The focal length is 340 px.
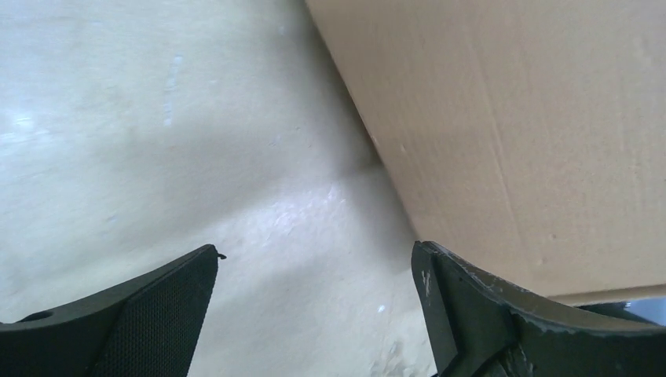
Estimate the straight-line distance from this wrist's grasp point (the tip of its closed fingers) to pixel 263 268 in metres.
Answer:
0.07

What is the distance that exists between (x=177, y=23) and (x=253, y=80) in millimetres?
42

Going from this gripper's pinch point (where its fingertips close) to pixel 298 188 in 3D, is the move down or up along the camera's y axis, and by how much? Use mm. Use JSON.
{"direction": "up", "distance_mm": 26}

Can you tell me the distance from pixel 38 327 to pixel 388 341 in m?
0.25

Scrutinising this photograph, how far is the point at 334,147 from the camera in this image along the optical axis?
0.21 m

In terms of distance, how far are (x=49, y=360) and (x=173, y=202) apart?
4.55 inches

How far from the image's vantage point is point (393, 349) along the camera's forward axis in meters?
0.28

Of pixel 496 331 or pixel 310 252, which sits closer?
pixel 496 331

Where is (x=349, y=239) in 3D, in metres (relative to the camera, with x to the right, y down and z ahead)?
(0.007, 0.033, 0.229)

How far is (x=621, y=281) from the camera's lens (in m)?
0.17

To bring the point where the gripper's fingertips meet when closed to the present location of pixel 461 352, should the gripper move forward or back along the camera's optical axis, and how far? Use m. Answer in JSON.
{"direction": "back", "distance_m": 0.041}

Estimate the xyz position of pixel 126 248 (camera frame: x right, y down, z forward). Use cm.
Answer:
(-10.5, 2.8, 16.5)

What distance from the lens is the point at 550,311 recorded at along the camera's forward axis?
0.247 feet

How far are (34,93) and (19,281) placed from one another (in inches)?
3.25

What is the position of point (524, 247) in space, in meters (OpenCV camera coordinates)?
(0.098, 0.030, 0.177)

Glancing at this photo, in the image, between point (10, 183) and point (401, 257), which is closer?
point (10, 183)

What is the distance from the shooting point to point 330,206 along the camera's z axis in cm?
21.7

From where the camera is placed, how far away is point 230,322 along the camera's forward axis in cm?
20.1

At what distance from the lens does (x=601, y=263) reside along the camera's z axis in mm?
169

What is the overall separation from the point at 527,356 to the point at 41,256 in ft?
0.62

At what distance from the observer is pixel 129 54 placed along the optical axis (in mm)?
149

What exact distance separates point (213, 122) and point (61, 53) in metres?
0.07

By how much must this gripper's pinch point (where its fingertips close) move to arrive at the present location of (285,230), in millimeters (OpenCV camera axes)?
(-24, -1, 57)

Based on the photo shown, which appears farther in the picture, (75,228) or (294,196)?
(294,196)

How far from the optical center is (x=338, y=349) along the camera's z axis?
0.25m

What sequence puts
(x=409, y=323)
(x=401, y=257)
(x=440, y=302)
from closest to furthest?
(x=440, y=302), (x=401, y=257), (x=409, y=323)

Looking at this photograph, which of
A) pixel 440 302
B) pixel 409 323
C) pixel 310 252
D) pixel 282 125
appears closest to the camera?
pixel 440 302
